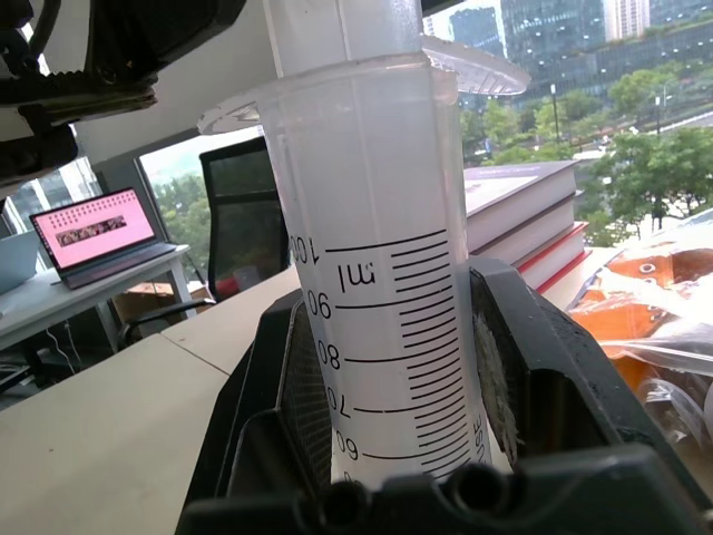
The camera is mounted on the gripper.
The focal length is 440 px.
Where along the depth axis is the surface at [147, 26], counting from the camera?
It's 11.4 centimetres away.
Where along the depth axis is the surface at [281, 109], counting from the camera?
It's 7.3 centimetres away.
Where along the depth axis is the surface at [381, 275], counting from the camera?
It's 7.5 centimetres away.
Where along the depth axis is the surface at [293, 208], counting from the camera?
It's 7.9 centimetres away.
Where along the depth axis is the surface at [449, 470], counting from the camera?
It's 9.0 centimetres away.
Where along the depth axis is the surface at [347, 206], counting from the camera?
It's 7.3 centimetres away.
